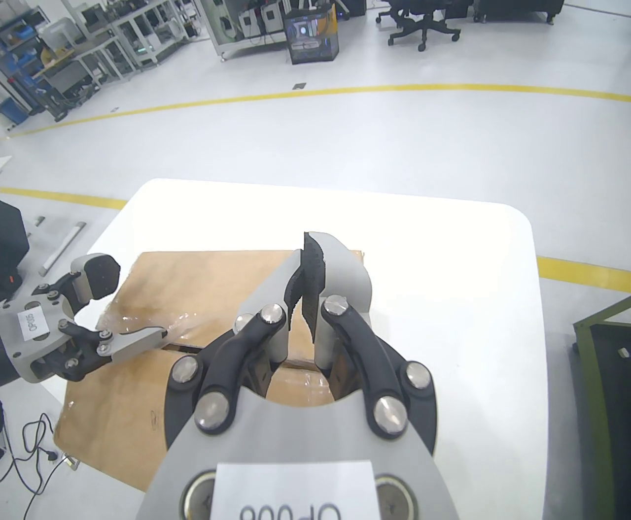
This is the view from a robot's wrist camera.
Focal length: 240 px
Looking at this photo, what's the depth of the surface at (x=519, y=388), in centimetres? 28.2 cm
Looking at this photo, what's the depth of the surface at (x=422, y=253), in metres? 0.410 m
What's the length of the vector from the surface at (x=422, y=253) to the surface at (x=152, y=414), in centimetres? 42.5 cm
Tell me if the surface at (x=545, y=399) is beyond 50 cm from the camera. no
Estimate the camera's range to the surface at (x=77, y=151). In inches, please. 95.9 in
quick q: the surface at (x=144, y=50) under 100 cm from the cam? no
